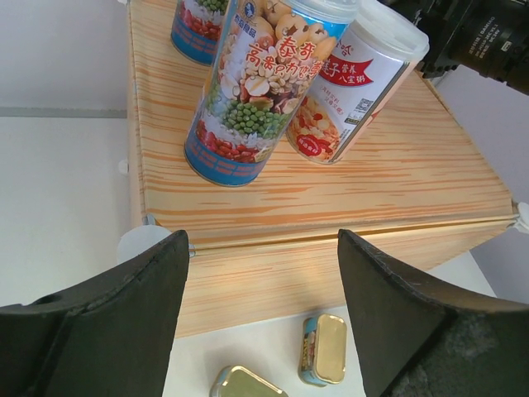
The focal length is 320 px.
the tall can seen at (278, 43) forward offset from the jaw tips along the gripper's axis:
7.8 cm.
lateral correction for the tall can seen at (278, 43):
0.8 cm right.
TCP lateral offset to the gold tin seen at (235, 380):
3.8 cm left.
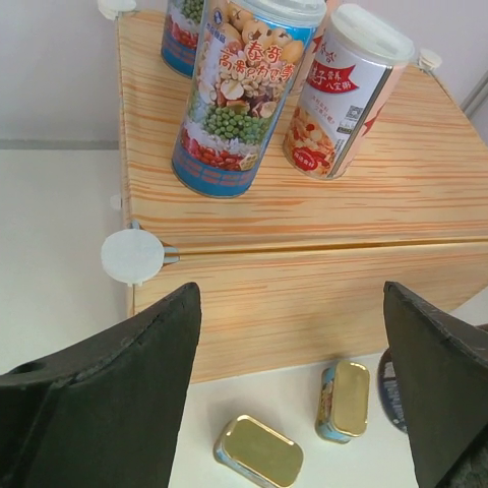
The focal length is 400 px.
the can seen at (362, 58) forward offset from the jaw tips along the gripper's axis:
18.6 cm.
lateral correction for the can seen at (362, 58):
4.8 cm right.
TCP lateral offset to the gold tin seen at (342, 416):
6.0 cm right.
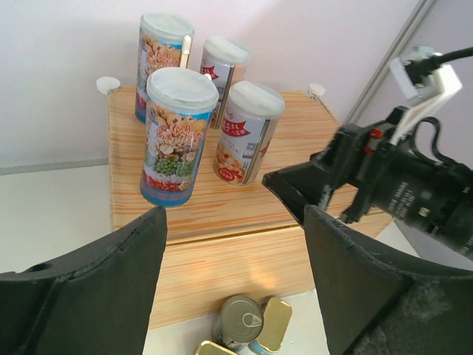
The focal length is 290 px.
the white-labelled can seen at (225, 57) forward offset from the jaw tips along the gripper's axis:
28.7 cm.
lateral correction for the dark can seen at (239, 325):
0.3 cm right.
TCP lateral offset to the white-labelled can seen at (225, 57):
1.3 cm left.
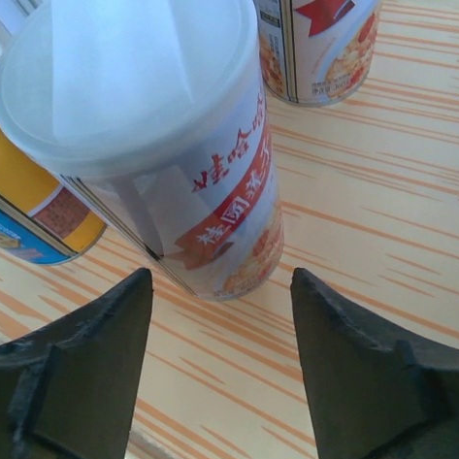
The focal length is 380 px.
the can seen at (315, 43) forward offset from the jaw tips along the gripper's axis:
9.9 cm.
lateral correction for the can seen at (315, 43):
4.5 cm right.
